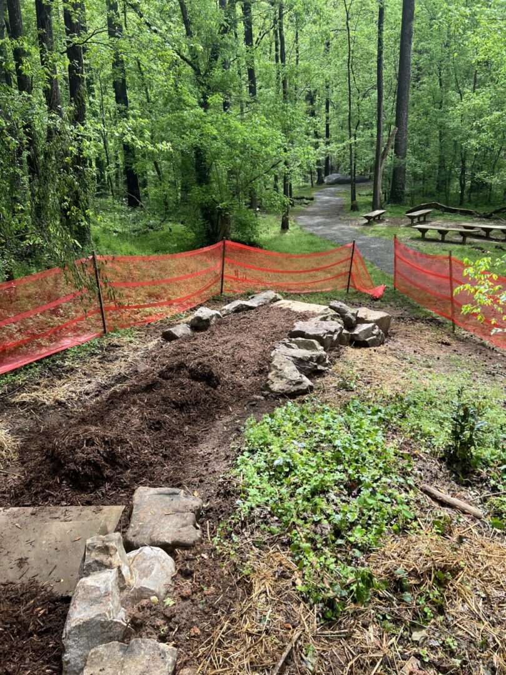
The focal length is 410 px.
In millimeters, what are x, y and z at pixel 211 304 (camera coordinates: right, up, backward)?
(-871, 686, -8602)

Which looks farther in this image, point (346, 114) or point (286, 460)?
point (346, 114)

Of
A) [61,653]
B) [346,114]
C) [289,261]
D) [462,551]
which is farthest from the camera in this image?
[346,114]

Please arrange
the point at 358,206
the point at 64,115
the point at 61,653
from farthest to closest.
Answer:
1. the point at 358,206
2. the point at 64,115
3. the point at 61,653

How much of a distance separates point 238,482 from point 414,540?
1306mm

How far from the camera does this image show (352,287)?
998 cm

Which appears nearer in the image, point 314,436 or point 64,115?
point 314,436

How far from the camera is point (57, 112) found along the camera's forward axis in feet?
20.0

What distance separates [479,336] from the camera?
7.05 m

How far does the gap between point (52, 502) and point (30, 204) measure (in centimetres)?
297

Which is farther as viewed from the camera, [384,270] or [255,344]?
[384,270]

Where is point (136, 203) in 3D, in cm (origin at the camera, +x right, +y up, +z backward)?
(-466, 533, -1623)

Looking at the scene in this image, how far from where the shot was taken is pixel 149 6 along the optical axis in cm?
1054

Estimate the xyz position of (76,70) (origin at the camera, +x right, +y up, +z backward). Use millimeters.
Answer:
(-3719, 5632, -8594)

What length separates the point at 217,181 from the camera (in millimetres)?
11258

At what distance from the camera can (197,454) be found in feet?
12.6

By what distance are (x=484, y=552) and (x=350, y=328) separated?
15.1 feet

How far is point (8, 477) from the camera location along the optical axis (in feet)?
11.7

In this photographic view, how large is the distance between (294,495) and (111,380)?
331 cm

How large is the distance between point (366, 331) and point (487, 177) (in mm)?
16264

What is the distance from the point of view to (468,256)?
11.8 metres

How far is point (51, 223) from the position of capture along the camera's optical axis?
4.28m

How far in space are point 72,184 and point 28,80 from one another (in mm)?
5833
